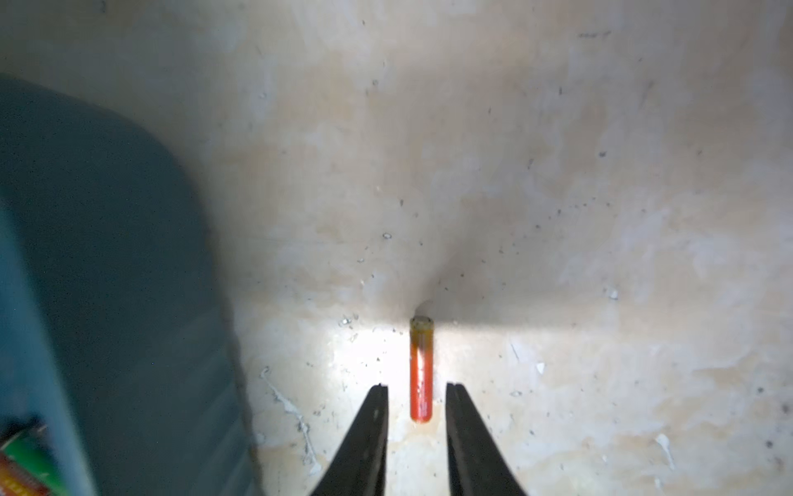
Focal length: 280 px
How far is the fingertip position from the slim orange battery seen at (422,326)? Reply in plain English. 0.028 metres from the fingertips.
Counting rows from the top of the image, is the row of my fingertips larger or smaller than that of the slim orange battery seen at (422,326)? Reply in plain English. The row number is larger for the fingertips.
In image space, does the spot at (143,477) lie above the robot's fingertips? No.
